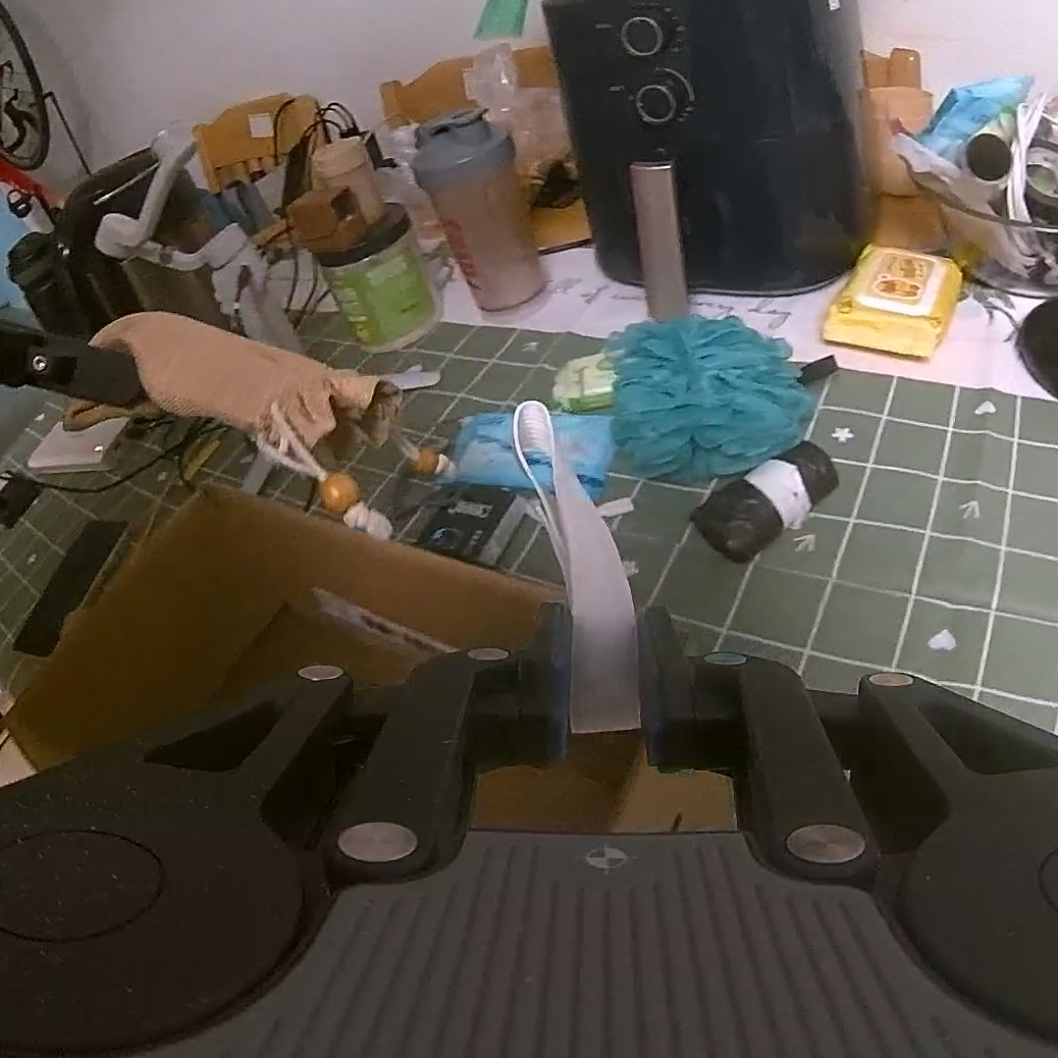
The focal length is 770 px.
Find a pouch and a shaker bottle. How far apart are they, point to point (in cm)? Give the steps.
Pouch: pixel (227, 369), depth ≈ 24.2 cm
Shaker bottle: pixel (482, 211), depth ≈ 63.6 cm
Gap in the image plane ≈ 17.6 cm
Depth gap = 63.6 - 24.2 = 39.4 cm
Total distance = √(gap in the image plane² + depth gap²) = √(17.6² + 39.4²) = 43.2 cm
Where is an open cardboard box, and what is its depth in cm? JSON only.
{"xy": [227, 609], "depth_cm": 35.4}
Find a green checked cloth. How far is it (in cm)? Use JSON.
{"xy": [1022, 529], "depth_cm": 41.3}
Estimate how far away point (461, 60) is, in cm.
104.8
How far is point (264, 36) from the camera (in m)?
1.207
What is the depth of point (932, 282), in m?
0.561
